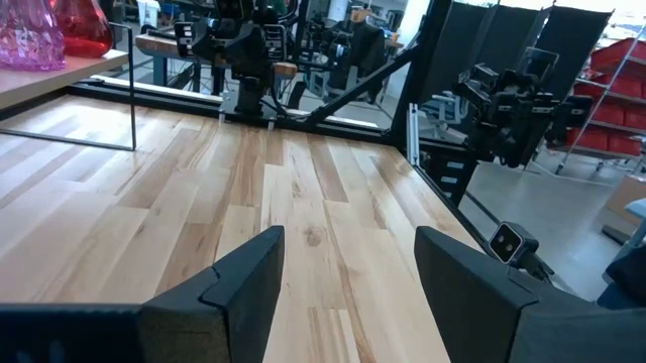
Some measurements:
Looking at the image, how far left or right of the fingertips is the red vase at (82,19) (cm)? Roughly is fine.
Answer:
It's 29 centimetres to the left.
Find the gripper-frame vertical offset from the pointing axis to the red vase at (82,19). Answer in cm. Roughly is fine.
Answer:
The TCP, moving up or down in the gripper frame to center on the red vase at (82,19), needs to go 11 centimetres up.
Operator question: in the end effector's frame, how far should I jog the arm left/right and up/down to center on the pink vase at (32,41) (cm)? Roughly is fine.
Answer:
It's 27 centimetres to the left and 8 centimetres up.
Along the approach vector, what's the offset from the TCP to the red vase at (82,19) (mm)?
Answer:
Looks like 316 millimetres.
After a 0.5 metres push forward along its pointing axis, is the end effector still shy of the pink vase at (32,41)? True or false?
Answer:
False.
